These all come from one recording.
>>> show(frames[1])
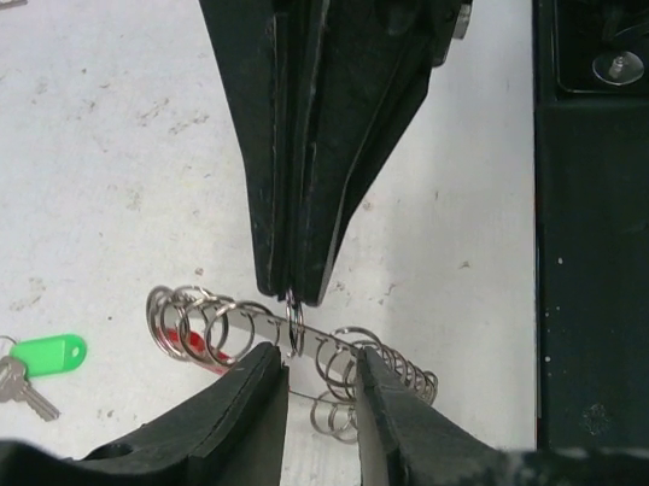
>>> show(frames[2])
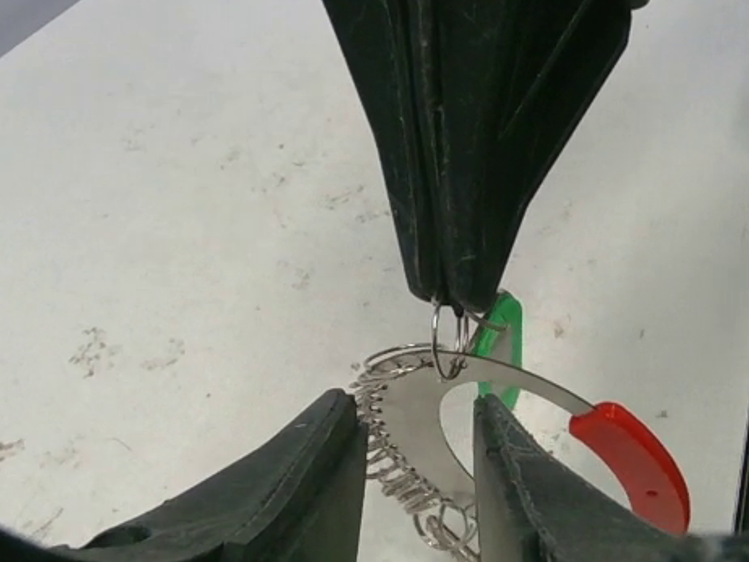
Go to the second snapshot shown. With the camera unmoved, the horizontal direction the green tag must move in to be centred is left.
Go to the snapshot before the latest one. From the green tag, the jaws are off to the right as seen in the photo.
